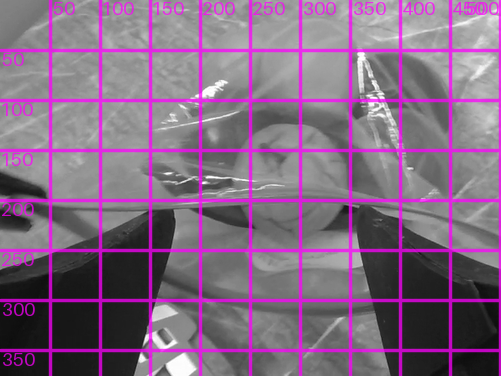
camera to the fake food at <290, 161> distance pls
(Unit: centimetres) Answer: The depth at the fake food at <290, 161> is 18.6 cm.
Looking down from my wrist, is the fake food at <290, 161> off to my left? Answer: no
